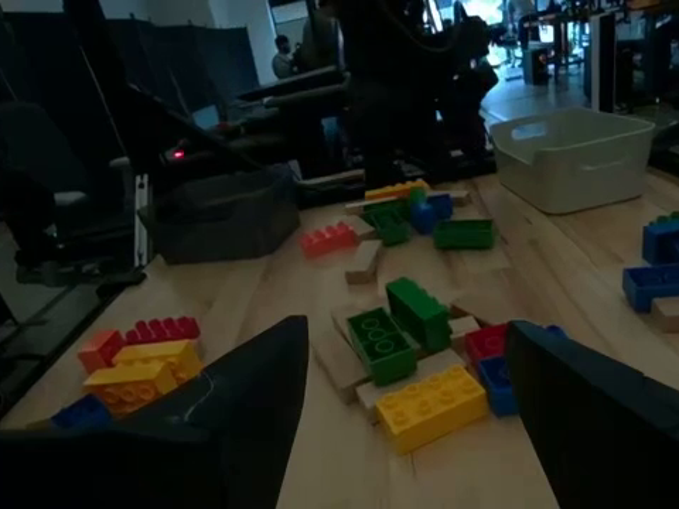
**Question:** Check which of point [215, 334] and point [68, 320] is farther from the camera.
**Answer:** point [68, 320]

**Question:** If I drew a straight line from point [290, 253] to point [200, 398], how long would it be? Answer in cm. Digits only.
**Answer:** 53.9

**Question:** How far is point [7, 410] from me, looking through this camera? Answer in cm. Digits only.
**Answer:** 42.1

